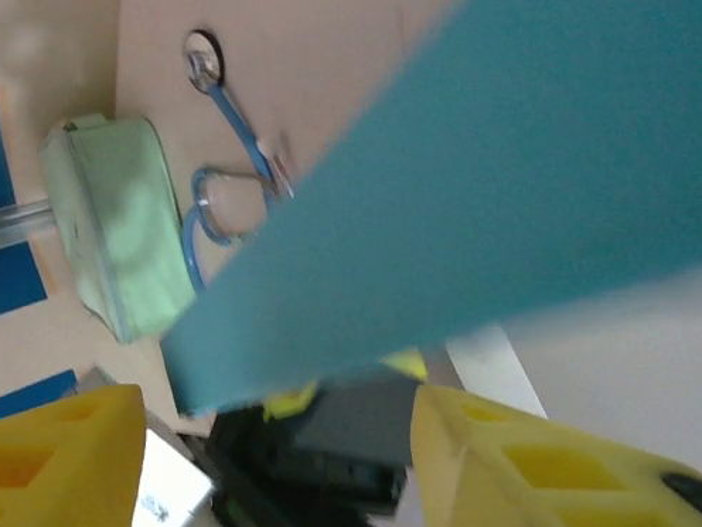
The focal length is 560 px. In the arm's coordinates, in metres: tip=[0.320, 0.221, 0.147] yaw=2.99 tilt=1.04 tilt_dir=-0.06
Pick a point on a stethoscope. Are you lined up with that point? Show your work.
Stethoscope: at (204, 55)
Going straight down, the gripper lands at: (697, 210)
Offset right in the picture ≈ -0.306 m
Offset up in the picture ≈ -0.030 m, ignoring height (the point only appears above the landing spot because of the viewpoint)
Picture right, in the arm's axes = (cos(yaw), sin(yaw)) = (cos(2.99), sin(2.99)) = (-0.989, 0.151)
Picture up, in the arm's axes = (-sin(yaw), cos(yaw)) = (-0.151, -0.989)
Move = offset right · picture right + offset up · picture up = -0.306 · (-0.989, 0.151) + (-0.030) · (-0.151, -0.989) = (0.307, -0.017) m
New position = tip + move = (0.320, 0.221) + (0.307, -0.017) = (0.627, 0.204) m
Distance to move = √(0.307² + (-0.017)²) = 0.307 m
Lined up (within 0.02 m)? 0.307 ≥ 0.02, so no
